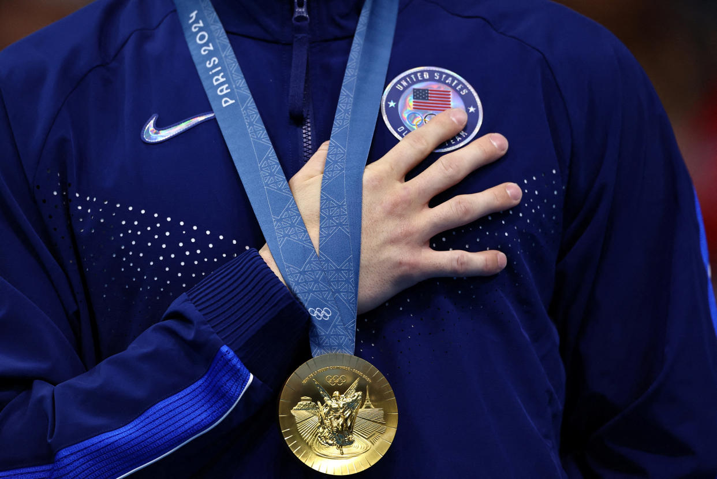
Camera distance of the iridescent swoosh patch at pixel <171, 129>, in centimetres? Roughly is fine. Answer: 80 centimetres
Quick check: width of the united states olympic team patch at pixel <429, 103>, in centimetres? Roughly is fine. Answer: 8 centimetres
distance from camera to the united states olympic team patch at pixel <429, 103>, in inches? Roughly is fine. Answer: 32 inches
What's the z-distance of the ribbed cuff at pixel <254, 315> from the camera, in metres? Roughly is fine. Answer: 0.74 metres
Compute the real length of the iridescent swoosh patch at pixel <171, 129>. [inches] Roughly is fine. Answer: 2 inches
